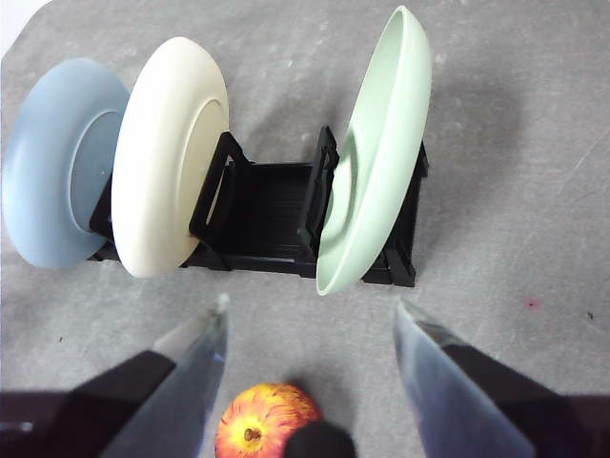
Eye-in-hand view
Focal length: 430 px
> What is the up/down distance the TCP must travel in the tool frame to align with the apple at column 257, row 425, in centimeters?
14.7 cm down
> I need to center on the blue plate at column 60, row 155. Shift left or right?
left
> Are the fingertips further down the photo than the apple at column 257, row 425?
no
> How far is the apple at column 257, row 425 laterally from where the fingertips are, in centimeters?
3.5 cm left
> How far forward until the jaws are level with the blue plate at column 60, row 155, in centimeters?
22.8 cm
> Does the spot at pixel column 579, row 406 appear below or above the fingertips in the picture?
below
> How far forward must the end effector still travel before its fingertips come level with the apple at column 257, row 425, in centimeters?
9.8 cm
